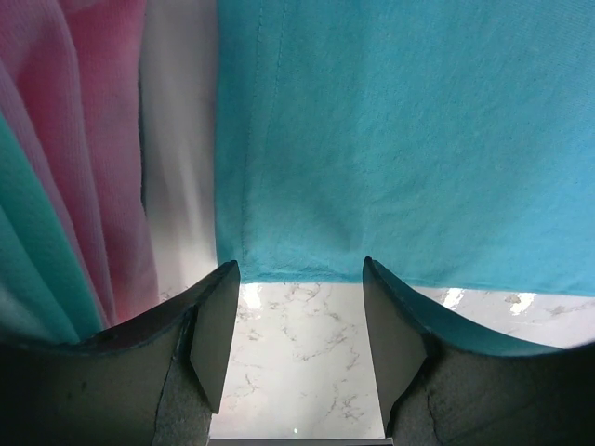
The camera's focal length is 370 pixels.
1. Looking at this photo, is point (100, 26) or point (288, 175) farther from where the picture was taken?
point (288, 175)
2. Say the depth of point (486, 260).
16.9 centimeters
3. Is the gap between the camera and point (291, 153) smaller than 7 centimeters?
no
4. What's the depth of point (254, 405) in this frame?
27.6 centimeters
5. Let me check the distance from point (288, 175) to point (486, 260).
10.4 centimeters
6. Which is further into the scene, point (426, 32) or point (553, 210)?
point (553, 210)
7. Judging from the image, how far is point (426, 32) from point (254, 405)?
26.9 centimeters
